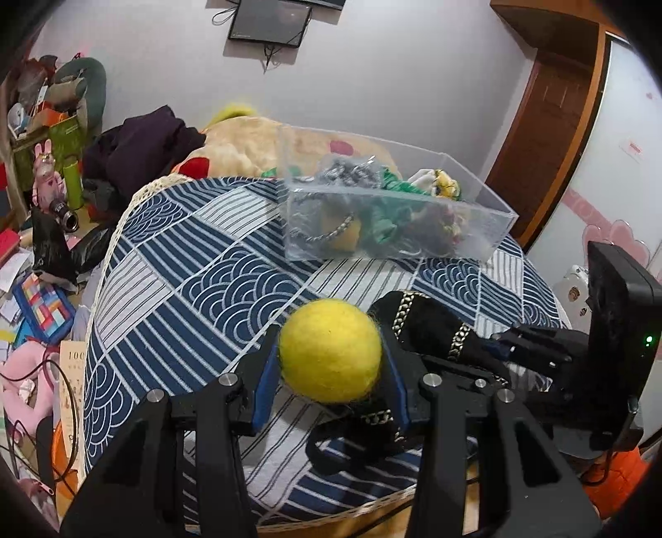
### what's the gap in depth from the yellow felt ball located at (330, 351) to point (347, 136)
Around 19.8cm

### what's the gap in depth from point (380, 379) to point (427, 116)
Around 144.5cm

### what's the gap in depth from point (351, 297) to point (473, 141)
Around 158.5cm

### I need to know if point (297, 406) is closer than 31cm to the camera. Reply YES or NO.
YES

### Give the depth of point (343, 168) relative to the camera.
Around 21.0cm

### How far from the yellow felt ball located at (330, 351) is point (347, 136)?
Around 28.1cm

### Give an estimate of the distance between point (427, 116) and point (343, 168).
Around 183.3cm

